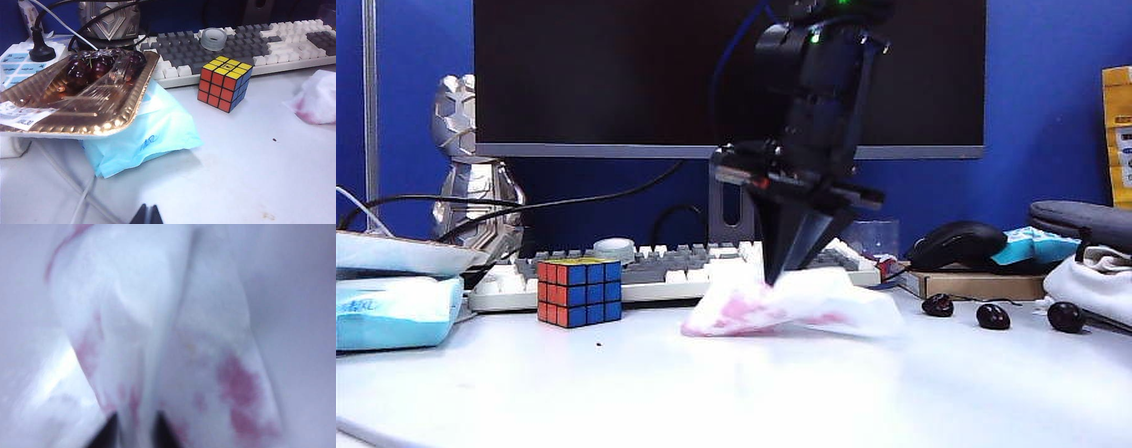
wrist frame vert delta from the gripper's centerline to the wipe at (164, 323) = Up: 0.2cm
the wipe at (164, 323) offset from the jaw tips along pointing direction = 6.0cm
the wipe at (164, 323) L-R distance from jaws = Right: 0.9cm
